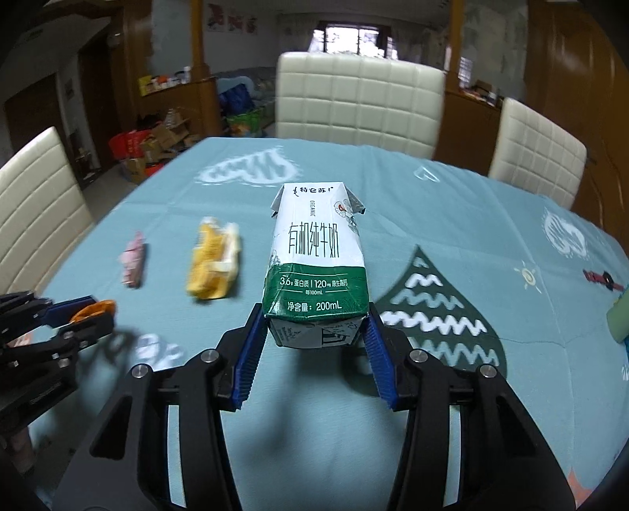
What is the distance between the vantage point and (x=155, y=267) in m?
0.208

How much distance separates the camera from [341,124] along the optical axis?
506mm

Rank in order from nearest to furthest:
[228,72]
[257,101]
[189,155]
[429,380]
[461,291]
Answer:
[429,380] < [461,291] < [189,155] < [257,101] < [228,72]

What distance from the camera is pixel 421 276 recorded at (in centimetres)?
21.0

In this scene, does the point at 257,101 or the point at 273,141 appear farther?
the point at 257,101

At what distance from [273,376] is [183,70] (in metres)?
2.595

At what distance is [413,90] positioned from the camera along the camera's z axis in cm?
41.2

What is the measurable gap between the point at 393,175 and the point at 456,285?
210 mm

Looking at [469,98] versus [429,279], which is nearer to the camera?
[429,279]

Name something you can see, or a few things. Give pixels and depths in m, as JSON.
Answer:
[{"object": "paper", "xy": [132, 263], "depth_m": 0.185}, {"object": "wrapper", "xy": [214, 263], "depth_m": 0.184}]

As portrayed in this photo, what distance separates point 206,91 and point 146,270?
208.4 cm

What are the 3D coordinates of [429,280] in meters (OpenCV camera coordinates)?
(0.106, 0.023, 0.206)

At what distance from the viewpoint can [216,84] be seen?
1609 millimetres

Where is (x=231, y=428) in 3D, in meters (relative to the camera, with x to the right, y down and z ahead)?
(-0.052, 0.109, 0.118)

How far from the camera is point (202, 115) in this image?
169.4 cm

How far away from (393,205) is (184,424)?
297 millimetres

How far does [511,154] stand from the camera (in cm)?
43.9

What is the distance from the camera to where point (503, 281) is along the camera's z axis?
0.669 feet
